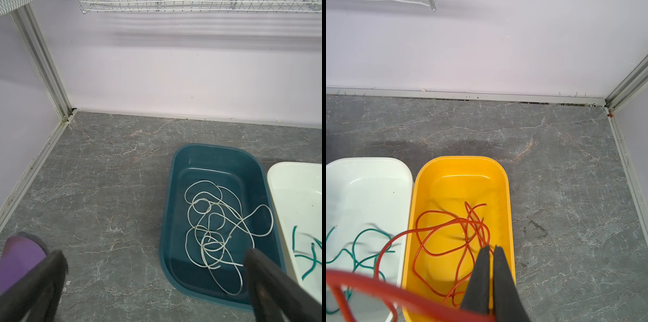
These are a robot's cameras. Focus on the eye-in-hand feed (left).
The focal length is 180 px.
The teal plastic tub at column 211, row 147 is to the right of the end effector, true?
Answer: Yes.
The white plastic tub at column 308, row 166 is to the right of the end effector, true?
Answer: Yes.
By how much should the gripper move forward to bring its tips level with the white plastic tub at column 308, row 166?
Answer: 22.4cm.
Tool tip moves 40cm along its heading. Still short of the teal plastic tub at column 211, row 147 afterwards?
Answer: No.
